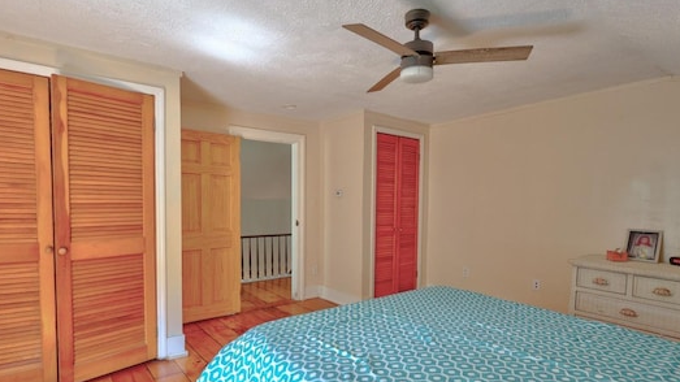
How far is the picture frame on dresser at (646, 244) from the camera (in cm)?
291.6
